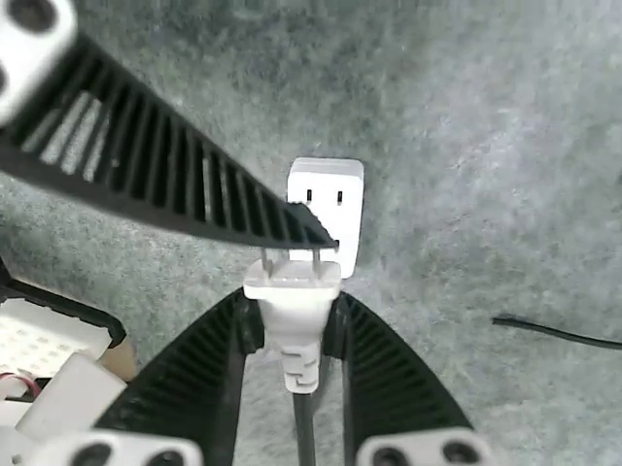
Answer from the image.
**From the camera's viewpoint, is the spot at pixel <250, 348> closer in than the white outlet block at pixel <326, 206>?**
yes

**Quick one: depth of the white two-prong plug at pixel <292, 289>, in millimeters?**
Approximately 122mm.

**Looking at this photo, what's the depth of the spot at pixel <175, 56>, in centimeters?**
Looks like 16.7cm.

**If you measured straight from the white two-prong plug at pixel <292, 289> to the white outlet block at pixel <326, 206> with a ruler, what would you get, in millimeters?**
Just about 57mm.

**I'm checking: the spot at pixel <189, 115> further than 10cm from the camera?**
yes

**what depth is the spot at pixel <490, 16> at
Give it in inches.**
Its depth is about 5.9in.

